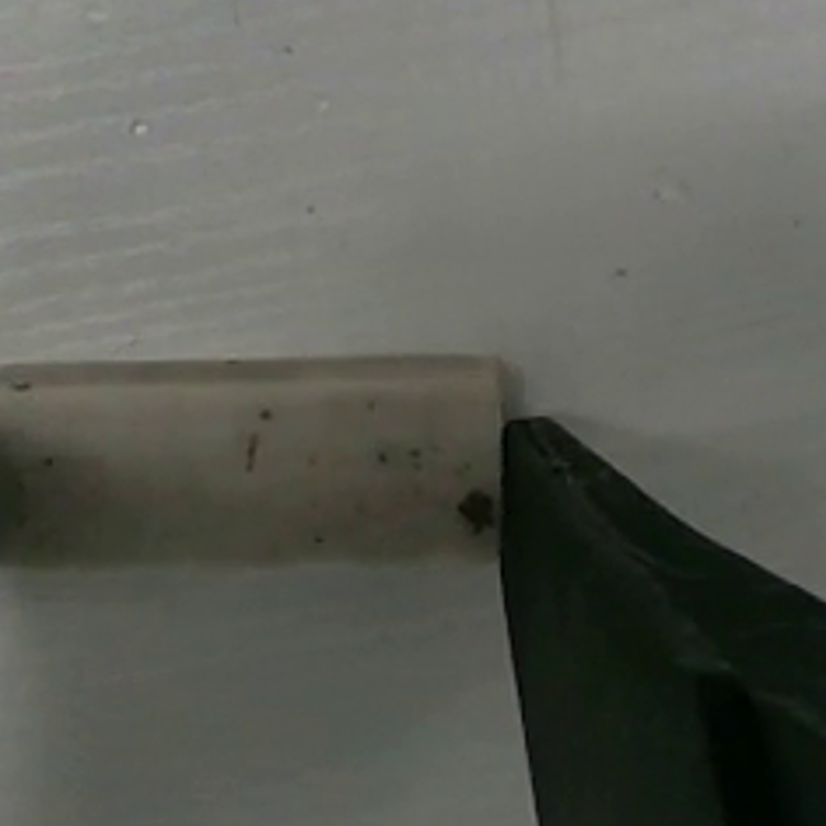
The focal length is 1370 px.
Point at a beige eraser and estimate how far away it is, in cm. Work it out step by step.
Position in the image: (117, 463)
Opposite edges: (241, 363), (243, 563)
Apparent size = sqrt((243 - 241)**2 + (563 - 363)**2) = 200 px
Physical size ~ 2.1 cm
Distance from the camera = focal length * physical size / apparent size = 1370 * 2.1 / 200 = 14.4 cm
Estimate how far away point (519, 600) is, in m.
0.13
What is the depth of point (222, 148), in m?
0.14
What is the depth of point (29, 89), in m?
0.14
